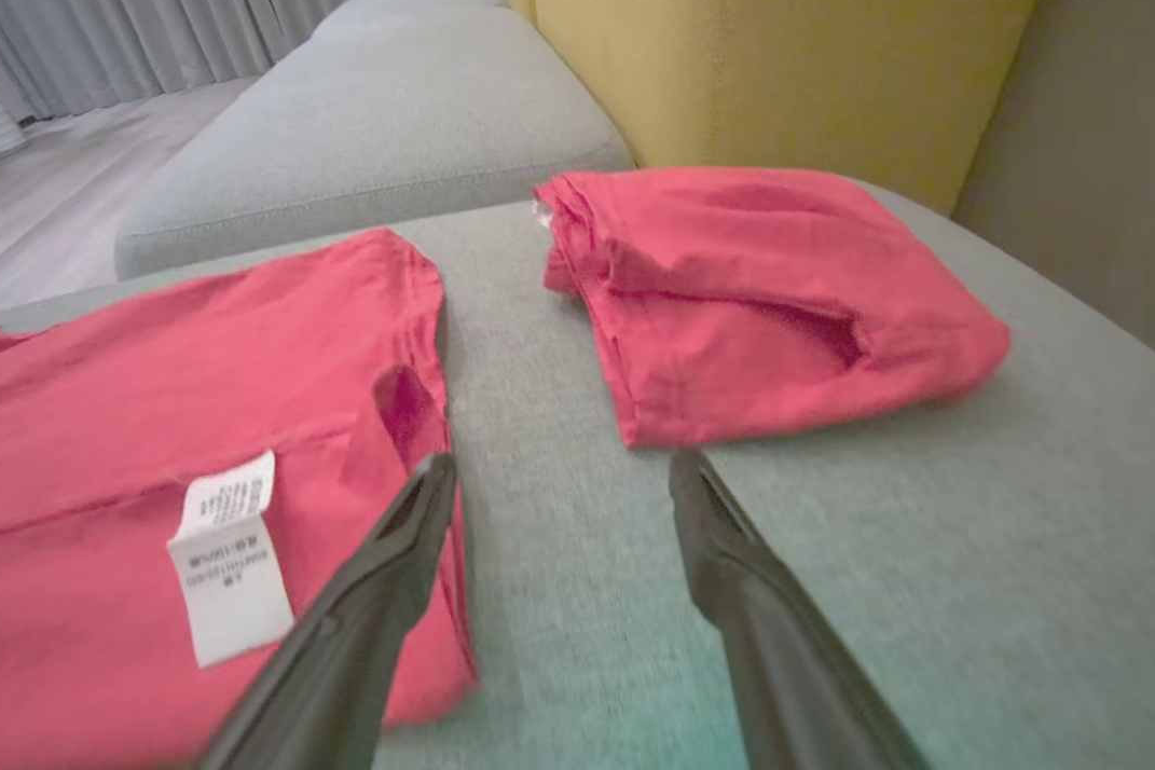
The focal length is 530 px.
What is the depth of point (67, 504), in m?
0.171
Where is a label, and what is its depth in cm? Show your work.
Position in the image: (224, 554)
Opposite edges: (173, 565), (276, 554)
Size in the image = sqrt((276 - 173)**2 + (565 - 554)**2) = 104 px
True size ~ 2.6 cm
Distance = focal length * true size / size in the image = 530 * 2.6 / 104 = 13.2 cm
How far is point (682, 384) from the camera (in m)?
0.171
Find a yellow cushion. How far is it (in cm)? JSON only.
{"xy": [780, 69], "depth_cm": 41.8}
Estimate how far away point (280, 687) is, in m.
0.061
